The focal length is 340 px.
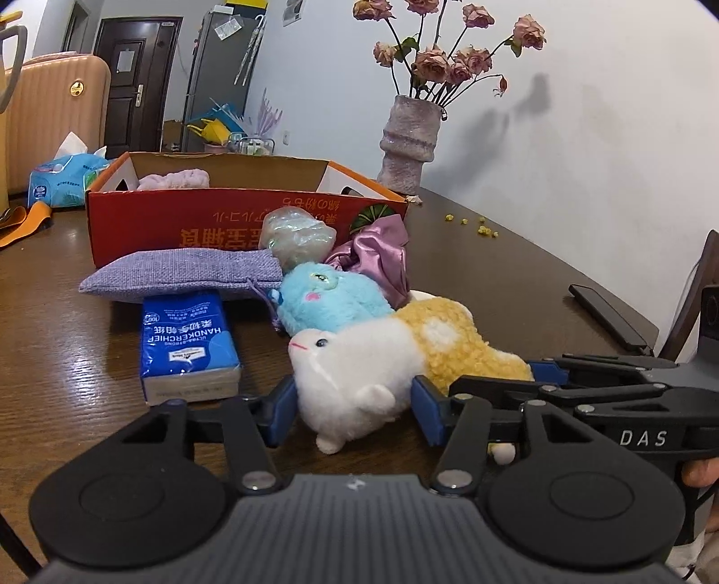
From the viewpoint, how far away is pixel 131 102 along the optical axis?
119.40 inches

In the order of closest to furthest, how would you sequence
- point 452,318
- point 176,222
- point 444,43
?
point 452,318 < point 176,222 < point 444,43

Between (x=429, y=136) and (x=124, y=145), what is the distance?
4480 mm

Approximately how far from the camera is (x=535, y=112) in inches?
25.32

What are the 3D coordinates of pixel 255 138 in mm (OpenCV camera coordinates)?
(-703, -1110, 2043)

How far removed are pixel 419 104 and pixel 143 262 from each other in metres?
0.695

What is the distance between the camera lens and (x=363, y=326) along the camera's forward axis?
0.170 meters

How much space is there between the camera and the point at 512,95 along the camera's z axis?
2.242 feet

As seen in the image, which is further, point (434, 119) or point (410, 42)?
point (434, 119)

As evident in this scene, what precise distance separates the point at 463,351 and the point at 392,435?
5.9cm

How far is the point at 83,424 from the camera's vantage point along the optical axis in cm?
11.9

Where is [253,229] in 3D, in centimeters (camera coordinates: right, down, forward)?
(-9.6, -6.5, 29.3)

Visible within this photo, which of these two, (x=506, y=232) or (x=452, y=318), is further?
(x=506, y=232)

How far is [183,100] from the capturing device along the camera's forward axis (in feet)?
11.224

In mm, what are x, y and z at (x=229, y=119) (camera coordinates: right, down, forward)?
(-993, -1399, 2191)

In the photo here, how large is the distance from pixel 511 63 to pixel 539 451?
0.956 meters

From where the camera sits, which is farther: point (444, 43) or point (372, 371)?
point (444, 43)

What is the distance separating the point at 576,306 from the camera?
42.7 cm

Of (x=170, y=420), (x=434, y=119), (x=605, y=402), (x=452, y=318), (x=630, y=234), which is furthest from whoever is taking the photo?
(x=434, y=119)

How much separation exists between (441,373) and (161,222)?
0.247 metres

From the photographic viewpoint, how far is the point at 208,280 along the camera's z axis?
0.649 feet

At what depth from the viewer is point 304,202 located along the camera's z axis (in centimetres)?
30.2

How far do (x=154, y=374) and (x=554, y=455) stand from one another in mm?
160
